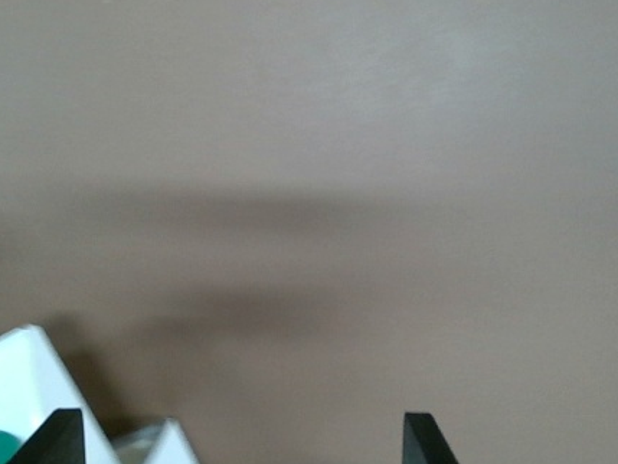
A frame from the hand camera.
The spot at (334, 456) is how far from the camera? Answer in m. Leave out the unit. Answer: 0.467
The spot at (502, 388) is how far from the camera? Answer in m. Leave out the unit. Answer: 0.452
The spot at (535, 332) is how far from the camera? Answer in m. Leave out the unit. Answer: 0.443
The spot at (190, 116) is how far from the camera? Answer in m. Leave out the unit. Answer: 0.417
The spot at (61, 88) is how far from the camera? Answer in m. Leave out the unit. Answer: 0.415
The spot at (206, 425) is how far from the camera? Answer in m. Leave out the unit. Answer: 0.464
